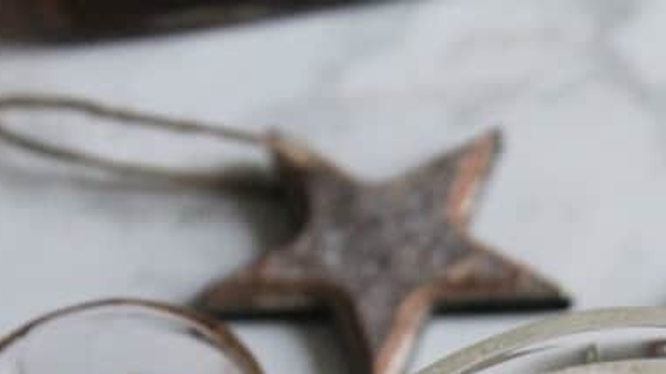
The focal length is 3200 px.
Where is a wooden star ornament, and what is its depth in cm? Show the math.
Location: (381, 256)
Endpoints: (200, 294), (559, 287)
Span in the image = sqrt((559 - 200)^2 + (294 - 287)^2) = 359 px
True span ≈ 5.7 cm
Distance from the camera = focal length * true span / span in the image = 3200 * 5.7 / 359 = 50.8 cm
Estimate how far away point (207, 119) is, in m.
0.53
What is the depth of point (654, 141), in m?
0.53
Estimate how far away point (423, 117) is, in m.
0.54
